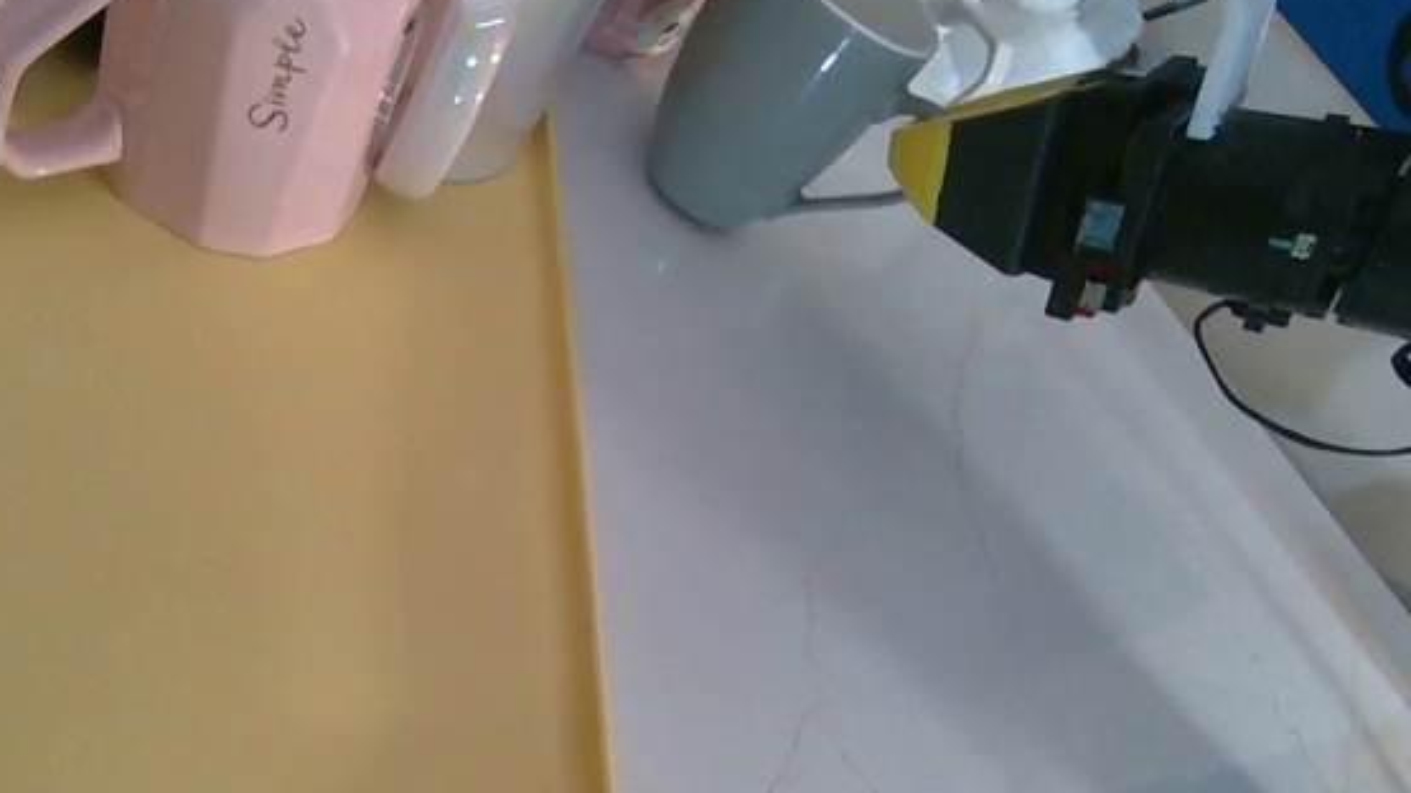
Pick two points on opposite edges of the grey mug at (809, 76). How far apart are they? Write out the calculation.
True size ≈ 7.9 cm
Edge pixels: (699, 14), (882, 118)
Apparent size = √((882 - 699)² + (118 - 14)²) = 210 px
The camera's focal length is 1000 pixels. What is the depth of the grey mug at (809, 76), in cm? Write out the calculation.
Depth = focal length · true size / apparent size = 1000 · 7.9 / 210 = 37.6 cm
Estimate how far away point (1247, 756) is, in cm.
44.3
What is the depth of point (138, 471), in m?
0.260
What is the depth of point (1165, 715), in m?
0.428
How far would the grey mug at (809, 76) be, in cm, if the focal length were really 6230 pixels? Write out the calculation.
Depth = focal length · true size / apparent size = 6230 · 7.9 / 210 = 234.4 cm
